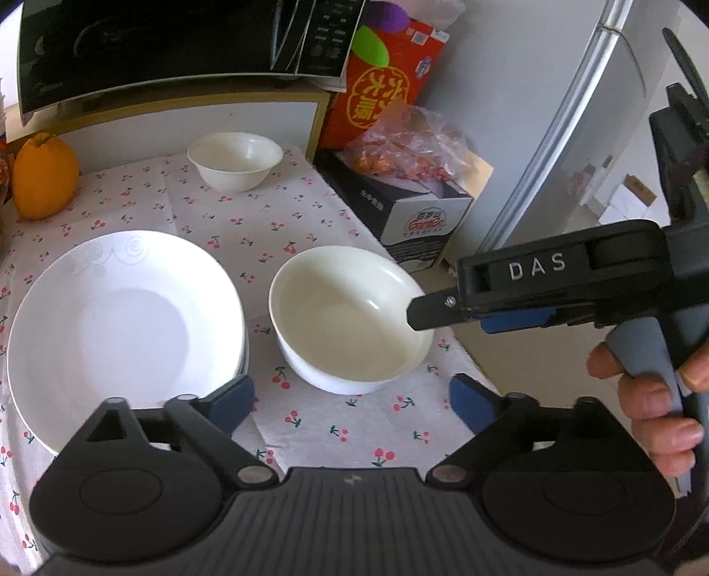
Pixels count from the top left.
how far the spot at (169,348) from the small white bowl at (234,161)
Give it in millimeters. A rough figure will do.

289 millimetres

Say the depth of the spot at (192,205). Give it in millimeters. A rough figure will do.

328 millimetres

